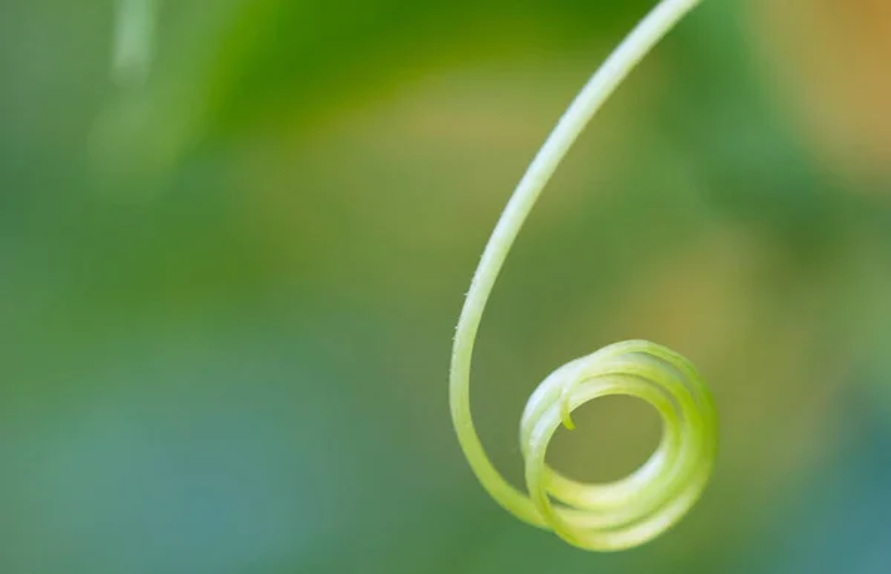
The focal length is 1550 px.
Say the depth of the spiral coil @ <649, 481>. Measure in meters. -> About 0.08 m
